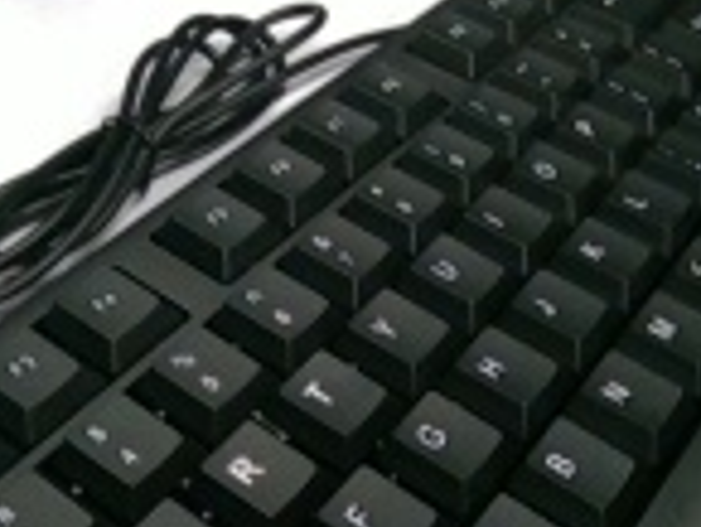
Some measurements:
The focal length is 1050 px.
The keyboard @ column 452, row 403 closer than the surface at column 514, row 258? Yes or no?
yes
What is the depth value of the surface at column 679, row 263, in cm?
That's 20.3 cm.
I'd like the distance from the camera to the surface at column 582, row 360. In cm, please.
That's 18.6 cm.
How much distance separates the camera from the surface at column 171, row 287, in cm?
18.9 cm or so.
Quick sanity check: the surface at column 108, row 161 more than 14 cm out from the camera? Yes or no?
yes
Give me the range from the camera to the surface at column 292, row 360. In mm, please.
The depth is 179 mm.
